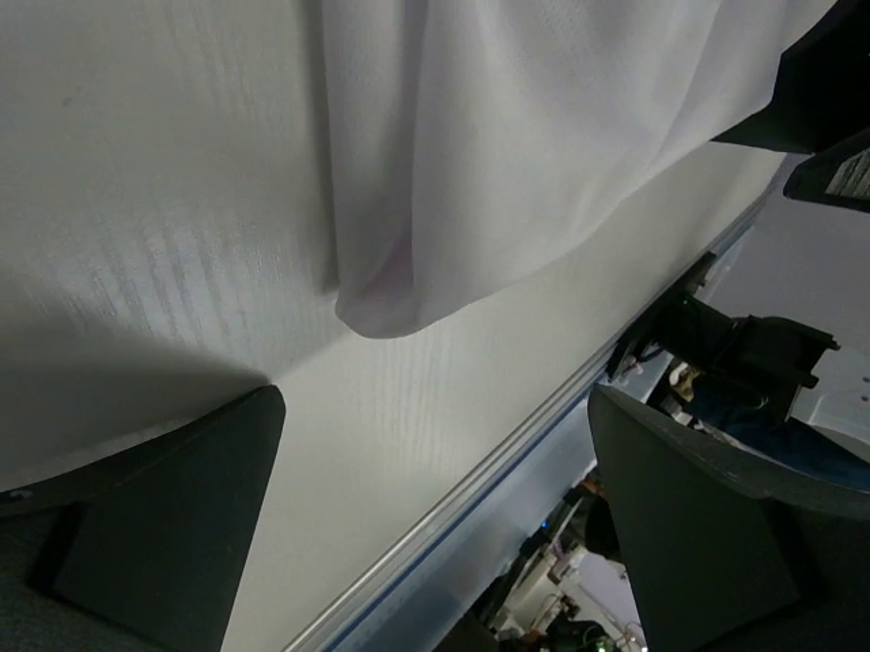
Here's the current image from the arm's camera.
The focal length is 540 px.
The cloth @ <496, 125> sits 7 cm from the gripper's fingertips.
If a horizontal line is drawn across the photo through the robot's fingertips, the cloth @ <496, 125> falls above it.
